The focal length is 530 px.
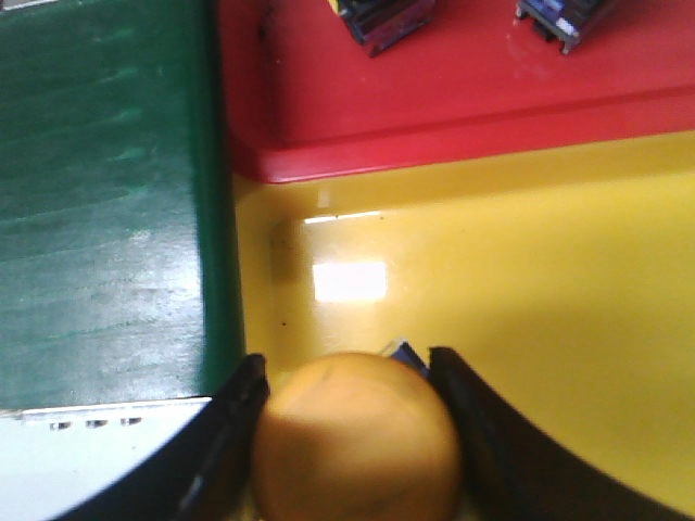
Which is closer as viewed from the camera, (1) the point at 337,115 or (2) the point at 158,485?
(2) the point at 158,485

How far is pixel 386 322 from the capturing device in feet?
0.798

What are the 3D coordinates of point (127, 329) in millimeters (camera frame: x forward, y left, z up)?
(190, 76, -29)

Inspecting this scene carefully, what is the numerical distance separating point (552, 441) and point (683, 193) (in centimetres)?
19.4

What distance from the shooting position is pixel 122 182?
19.2 cm

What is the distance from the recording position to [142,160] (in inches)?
7.55

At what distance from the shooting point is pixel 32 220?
19.7 cm

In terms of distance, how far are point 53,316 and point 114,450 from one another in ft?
0.330

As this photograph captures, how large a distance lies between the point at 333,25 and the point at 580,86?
114mm

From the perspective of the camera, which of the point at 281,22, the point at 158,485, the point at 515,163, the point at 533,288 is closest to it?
the point at 158,485

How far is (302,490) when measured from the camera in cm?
8.7

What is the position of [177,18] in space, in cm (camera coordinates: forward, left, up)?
(19.3, 5.9, 8.2)

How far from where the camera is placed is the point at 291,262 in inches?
9.83

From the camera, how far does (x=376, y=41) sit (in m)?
0.236

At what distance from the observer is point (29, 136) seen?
19.8cm

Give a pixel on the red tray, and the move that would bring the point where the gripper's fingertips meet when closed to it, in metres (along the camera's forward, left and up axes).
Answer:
(456, 104), offset (0.126, -0.048, 0.097)

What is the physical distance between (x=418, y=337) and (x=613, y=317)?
8.2cm

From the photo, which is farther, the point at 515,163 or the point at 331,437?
the point at 515,163
